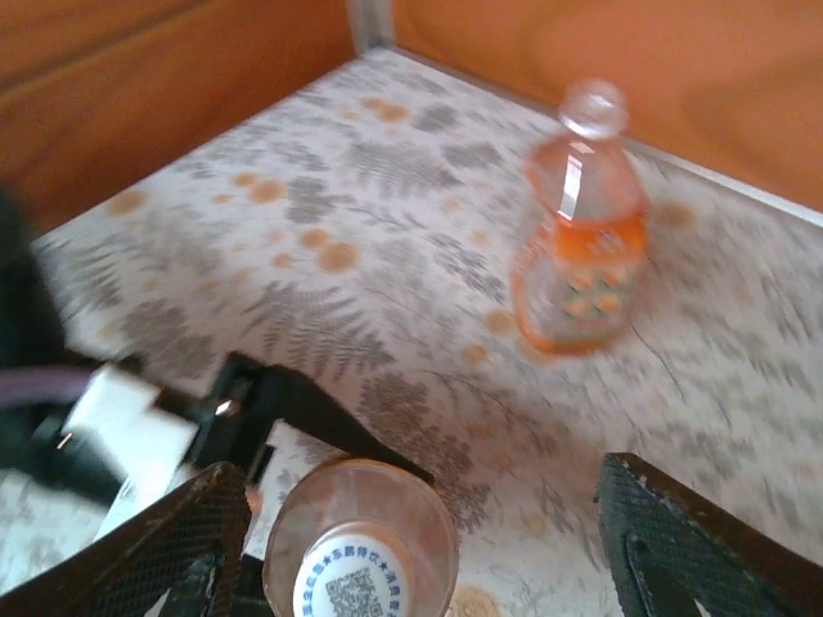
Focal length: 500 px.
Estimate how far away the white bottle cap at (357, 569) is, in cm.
12.7
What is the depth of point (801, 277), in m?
0.42
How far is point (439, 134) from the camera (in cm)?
60.6
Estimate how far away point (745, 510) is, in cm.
32.0
